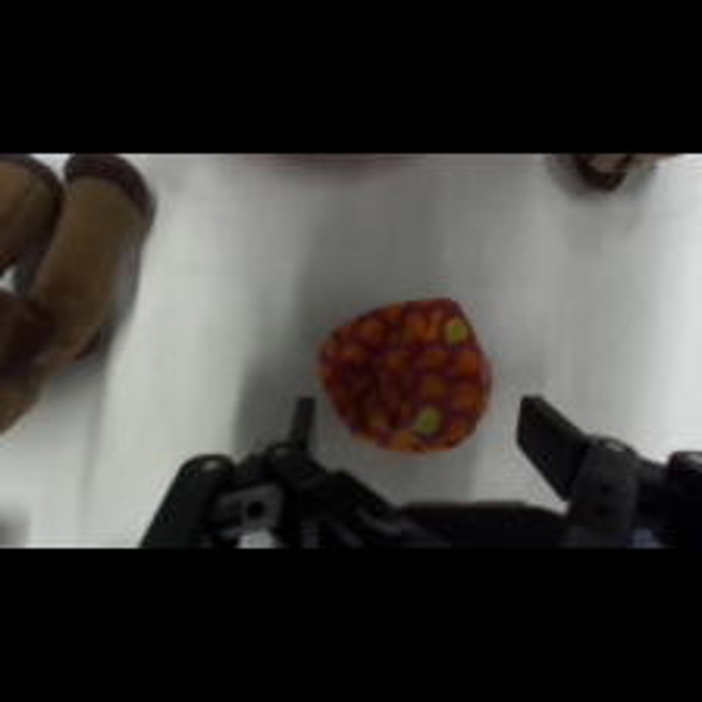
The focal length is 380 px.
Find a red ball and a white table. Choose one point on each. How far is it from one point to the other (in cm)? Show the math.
Red ball: at (408, 377), depth ≈ 15.1 cm
White table: at (236, 314), depth ≈ 19.0 cm
Gap across the image ≈ 8.6 cm
Depth gap = 19.0 - 15.1 = 3.9 cm
Straight-line distance = sqrt(gap across the image^2 + depth gap^2) = sqrt(8.6^2 + 3.9^2) = 9.4 cm
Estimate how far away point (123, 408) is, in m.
0.187
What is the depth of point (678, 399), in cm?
21.4
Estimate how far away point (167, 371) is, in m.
0.188
